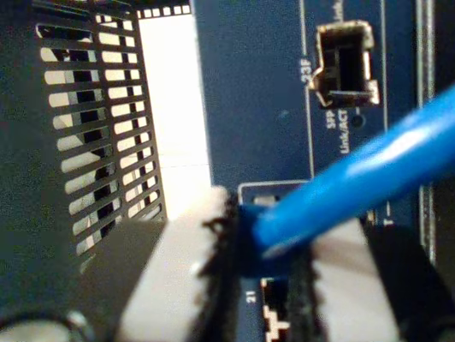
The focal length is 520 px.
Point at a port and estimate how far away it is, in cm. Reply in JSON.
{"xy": [343, 83], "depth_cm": 10.9}
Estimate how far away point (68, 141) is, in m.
0.37
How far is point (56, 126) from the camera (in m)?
0.35
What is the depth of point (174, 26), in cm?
71.9
